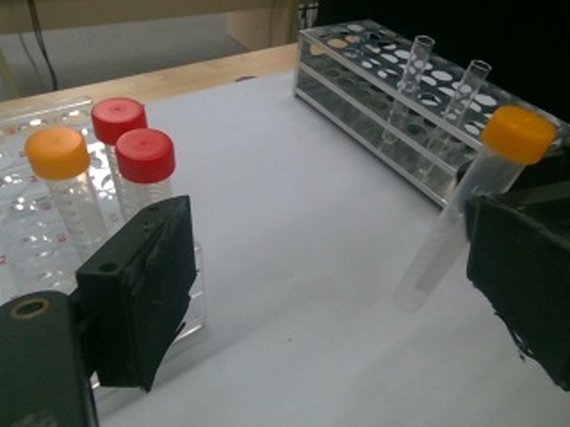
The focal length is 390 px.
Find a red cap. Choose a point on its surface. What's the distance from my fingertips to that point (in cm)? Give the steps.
Where the fingertips would meet: pixel (326, 220), depth ~ 11.2 cm
Red cap: pixel (143, 145), depth ~ 14.1 cm
Forward = object depth - fingertip depth = 14.1 - 11.2 = 2.9 cm
Right of the fingertips ~ -6.4 cm
Down from the fingertips ~ -2.7 cm
Total distance = sqrt(forward**2 + right**2 + down**2) = sqrt(2.9**2 + (-6.4)**2 + (-2.7)**2) = 7.5 cm
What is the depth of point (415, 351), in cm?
23.5
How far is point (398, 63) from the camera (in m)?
0.358
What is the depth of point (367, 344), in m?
0.235
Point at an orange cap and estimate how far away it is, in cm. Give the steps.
Pixel: (54, 146)
Opposite edges: (49, 129), (66, 178)
Size in pixels = sqrt((66 - 49)**2 + (178 - 129)**2) = 52 px
Physical size ~ 2.0 cm
Depth = focal length * physical size / size in pixels = 390 * 2.0 / 52 = 15.0 cm
